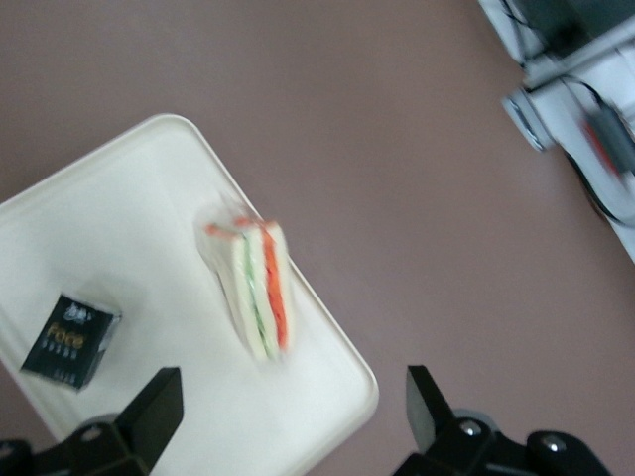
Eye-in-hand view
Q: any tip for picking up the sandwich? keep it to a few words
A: grip gently, don't squash it
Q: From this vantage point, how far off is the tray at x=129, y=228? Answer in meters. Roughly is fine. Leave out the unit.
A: 0.38
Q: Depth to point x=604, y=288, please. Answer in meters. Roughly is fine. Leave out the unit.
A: 0.46
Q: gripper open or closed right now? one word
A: open
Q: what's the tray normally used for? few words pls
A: carrying or holding items
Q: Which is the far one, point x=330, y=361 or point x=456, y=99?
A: point x=456, y=99
